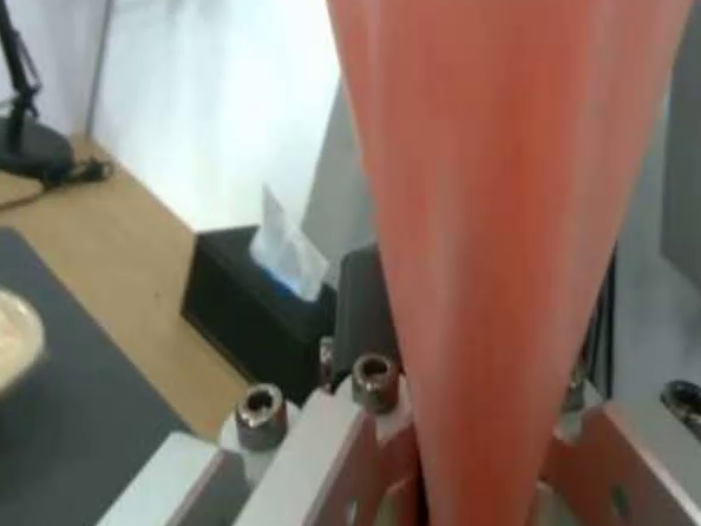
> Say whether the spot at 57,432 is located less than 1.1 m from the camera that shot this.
yes
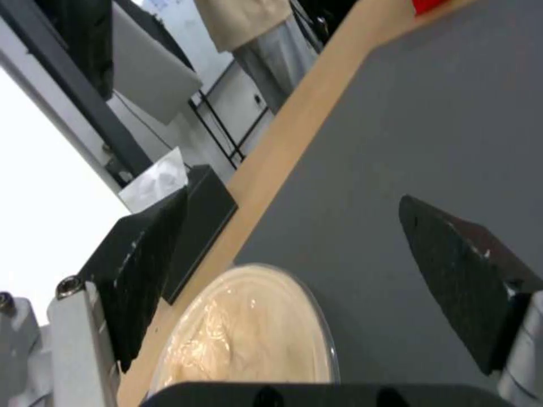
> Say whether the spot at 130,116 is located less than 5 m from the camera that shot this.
yes
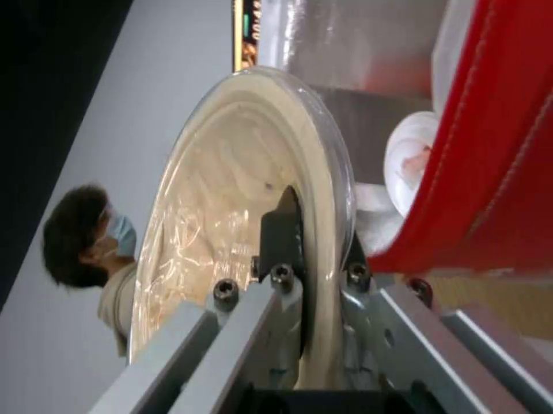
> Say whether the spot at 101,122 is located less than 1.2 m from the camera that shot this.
no
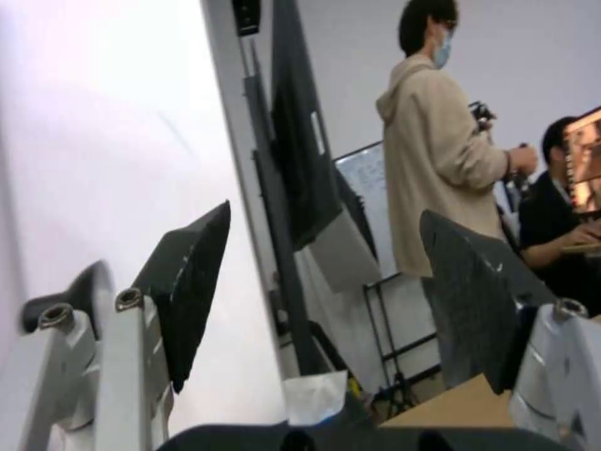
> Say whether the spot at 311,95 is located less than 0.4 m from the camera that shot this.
no
